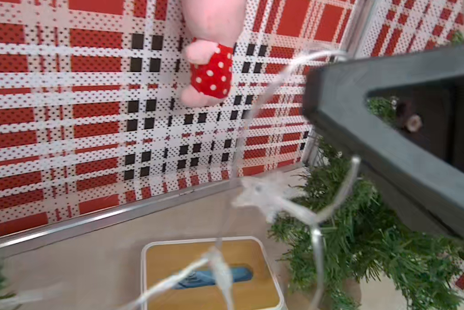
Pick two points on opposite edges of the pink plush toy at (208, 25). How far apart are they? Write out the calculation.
Real size ≈ 7.6 cm
Edge pixels: (187, 25), (242, 25)
Size in the image = 242 - 187 = 55 px
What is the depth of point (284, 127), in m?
0.79
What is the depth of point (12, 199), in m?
0.46
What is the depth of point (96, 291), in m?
0.42
